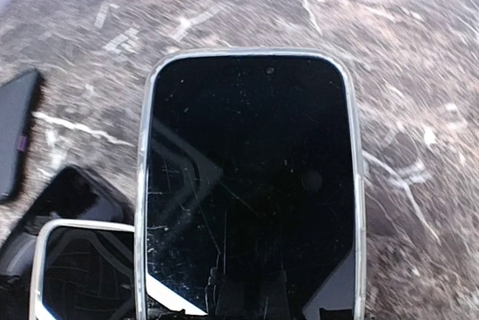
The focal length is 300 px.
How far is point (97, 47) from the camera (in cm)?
25.7
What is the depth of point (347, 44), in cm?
23.2
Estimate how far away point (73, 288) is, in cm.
14.6
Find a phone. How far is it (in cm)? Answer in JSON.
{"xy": [250, 218], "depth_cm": 9.3}
